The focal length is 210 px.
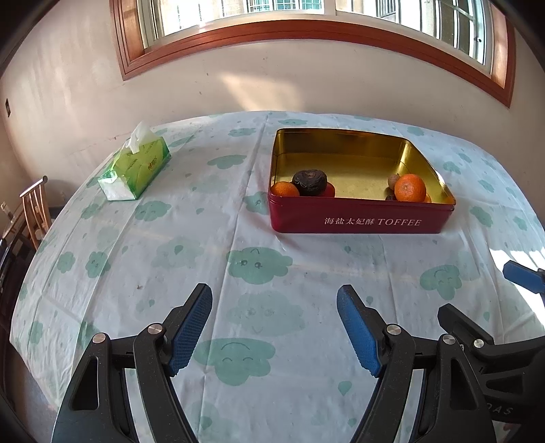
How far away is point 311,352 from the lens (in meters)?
0.152

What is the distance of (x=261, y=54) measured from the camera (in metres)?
0.461

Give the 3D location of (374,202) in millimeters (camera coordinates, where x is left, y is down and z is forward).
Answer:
(-102, -29, 194)

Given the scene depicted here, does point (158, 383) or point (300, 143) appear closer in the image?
point (158, 383)

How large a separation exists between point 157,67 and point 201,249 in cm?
73.0

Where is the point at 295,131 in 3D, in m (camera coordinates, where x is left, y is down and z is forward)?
(-0.037, -0.165, 0.320)

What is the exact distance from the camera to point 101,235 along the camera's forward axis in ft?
0.839

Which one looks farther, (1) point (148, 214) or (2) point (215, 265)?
(1) point (148, 214)

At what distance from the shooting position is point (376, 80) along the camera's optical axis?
462 mm

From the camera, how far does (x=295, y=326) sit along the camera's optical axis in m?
0.169

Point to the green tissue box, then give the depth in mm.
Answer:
(136, 167), 290 mm

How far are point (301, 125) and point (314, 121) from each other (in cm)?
4.0

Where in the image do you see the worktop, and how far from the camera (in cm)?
[143, 245], 23.7 cm

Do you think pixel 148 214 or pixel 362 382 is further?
pixel 148 214

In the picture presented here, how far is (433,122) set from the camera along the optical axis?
1.638 feet

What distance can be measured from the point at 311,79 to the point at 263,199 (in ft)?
1.620

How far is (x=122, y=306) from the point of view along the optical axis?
18.1 cm

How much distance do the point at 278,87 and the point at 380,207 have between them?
55.5 cm

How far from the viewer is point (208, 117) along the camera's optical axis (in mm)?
513

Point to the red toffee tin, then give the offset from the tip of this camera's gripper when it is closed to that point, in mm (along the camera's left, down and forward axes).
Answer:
(361, 218), offset (-94, -48, 79)
